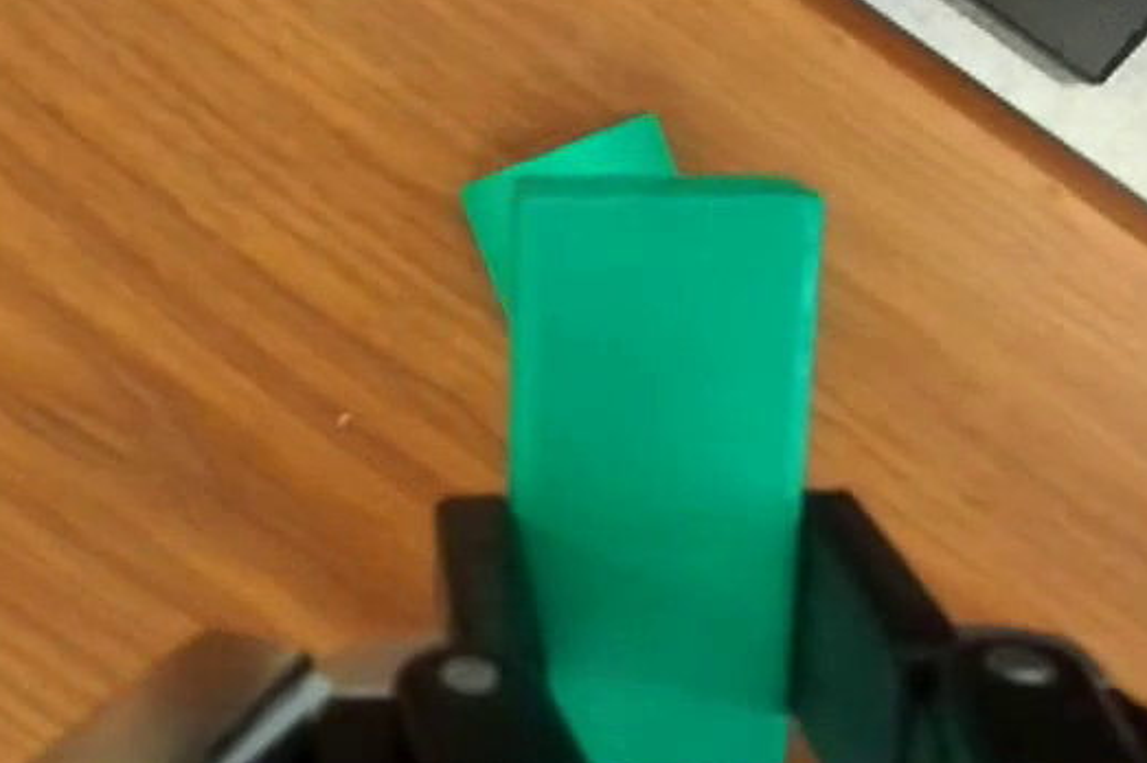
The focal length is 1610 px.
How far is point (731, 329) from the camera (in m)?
0.16
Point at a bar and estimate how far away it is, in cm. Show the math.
Position in the image: (663, 382)
Endpoints: (506, 453), (806, 473)
Apparent size = sqrt((806 - 506)^2 + (473 - 453)^2) = 301 px
True size ≈ 3.0 cm
Distance = focal length * true size / apparent size = 1610 * 3.0 / 301 = 16.0 cm
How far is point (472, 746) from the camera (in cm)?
11.5
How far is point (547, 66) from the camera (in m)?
0.29
